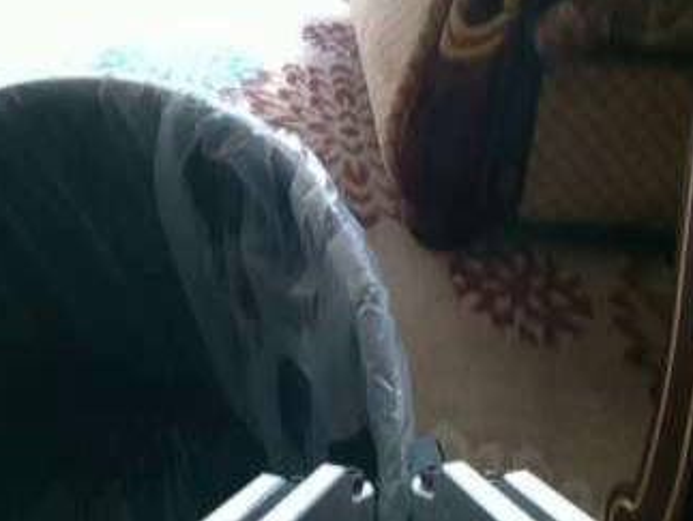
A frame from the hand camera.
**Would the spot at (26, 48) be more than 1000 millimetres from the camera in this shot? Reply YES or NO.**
YES.

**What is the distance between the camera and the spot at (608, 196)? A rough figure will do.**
~1073 millimetres.

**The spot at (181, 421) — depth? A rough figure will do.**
~239 millimetres.

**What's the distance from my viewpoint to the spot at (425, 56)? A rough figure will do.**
~971 millimetres.

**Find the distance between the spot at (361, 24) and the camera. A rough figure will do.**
~1413 millimetres.

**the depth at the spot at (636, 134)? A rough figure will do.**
~1034 millimetres.

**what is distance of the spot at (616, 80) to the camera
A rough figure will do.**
~998 millimetres.

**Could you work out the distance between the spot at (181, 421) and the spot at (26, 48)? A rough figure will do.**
~1379 millimetres.

